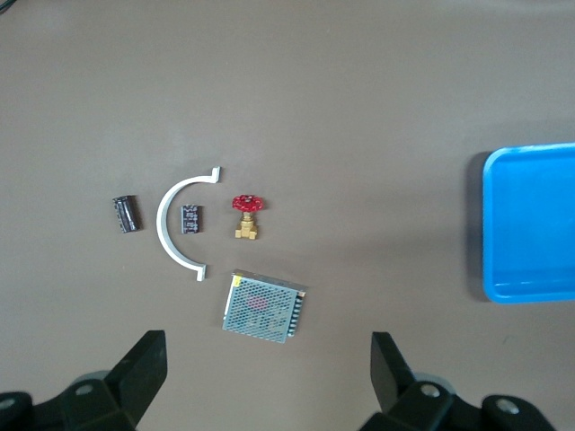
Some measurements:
Input: Give me the depth of the spot at (526, 266). Give it in centimetres. Format: JSON
Output: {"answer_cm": 61.0}
Input: How far is the spot at (474, 184) from where the picture was taken, in centimetres? Format: JSON
Output: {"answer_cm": 59.6}
Input: Guess how far the spot at (410, 64) is from the lens. Give it in centimetres. Format: JSON
Output: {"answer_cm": 57.6}
Input: What's the camera's distance to the spot at (545, 33), in centimetres? Format: JSON
Output: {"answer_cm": 56.7}
